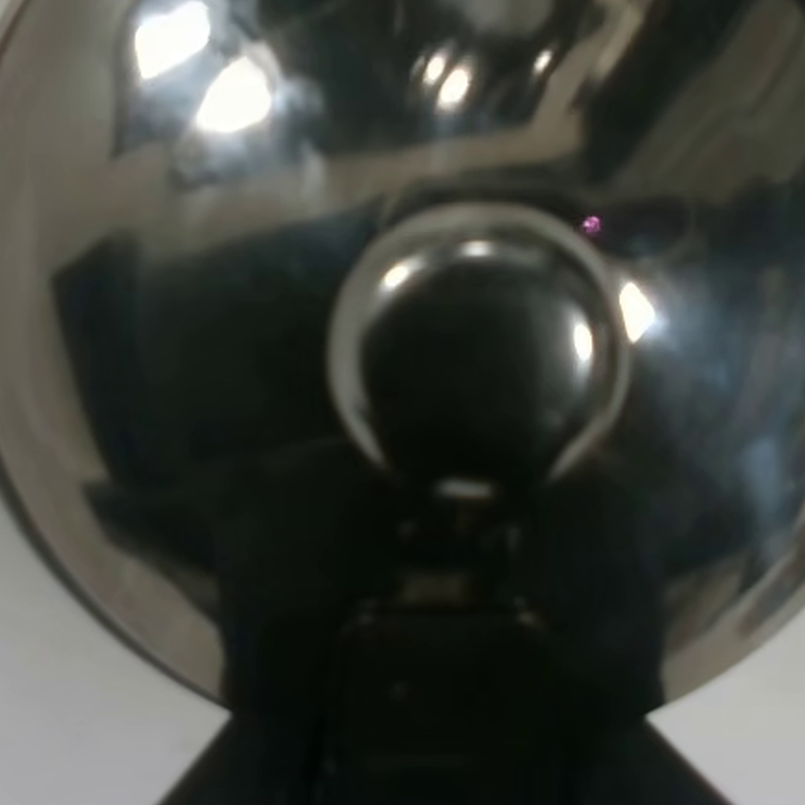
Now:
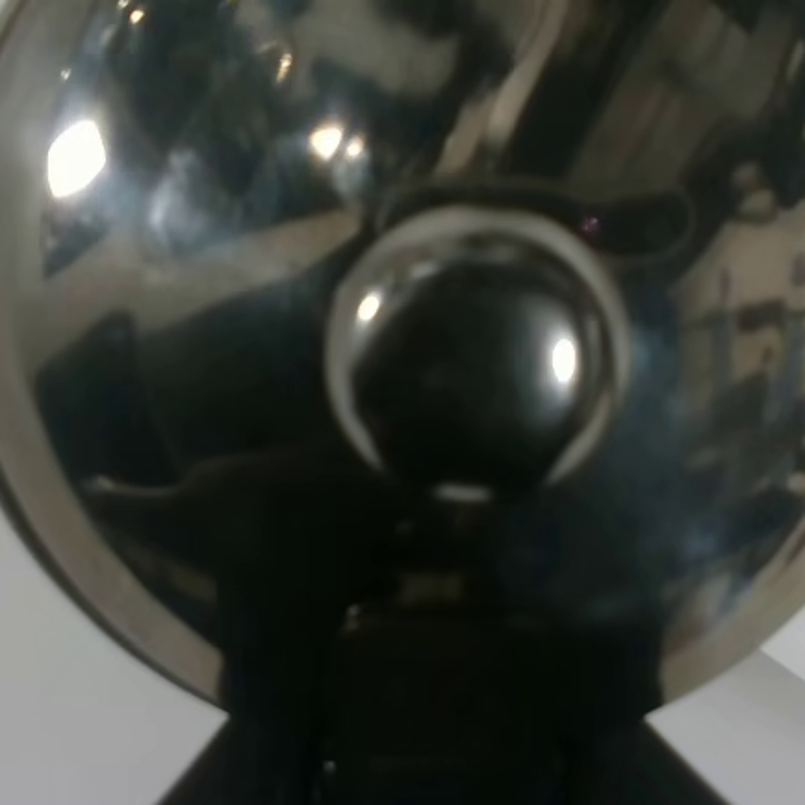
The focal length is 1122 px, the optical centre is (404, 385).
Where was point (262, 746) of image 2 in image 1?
on the gripper
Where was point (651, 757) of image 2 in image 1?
on the gripper
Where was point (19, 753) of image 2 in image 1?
out of view
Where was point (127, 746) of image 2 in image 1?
out of view
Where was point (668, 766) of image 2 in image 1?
on the gripper
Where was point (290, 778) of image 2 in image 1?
on the gripper
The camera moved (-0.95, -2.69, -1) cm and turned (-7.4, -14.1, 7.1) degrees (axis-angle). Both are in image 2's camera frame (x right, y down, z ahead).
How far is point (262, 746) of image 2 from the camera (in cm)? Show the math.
Match in image 1: it moves with the camera, so can't triangulate
Depth by eye ≈ 9.2 cm
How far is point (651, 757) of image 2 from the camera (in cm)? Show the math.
Match in image 1: it moves with the camera, so can't triangulate
Depth by eye ≈ 9.1 cm
